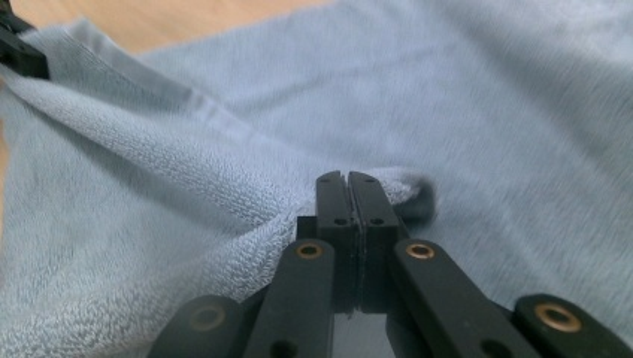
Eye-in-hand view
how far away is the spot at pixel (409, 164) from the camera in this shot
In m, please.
Roughly 0.192 m.

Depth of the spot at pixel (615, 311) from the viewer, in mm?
Roughly 133 mm.

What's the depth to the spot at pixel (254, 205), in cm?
Roughly 14.8 cm.

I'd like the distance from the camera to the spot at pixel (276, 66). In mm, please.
Roughly 259 mm.

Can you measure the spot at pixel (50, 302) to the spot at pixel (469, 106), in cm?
Roughly 26.7 cm.

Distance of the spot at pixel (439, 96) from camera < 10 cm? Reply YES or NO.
NO.

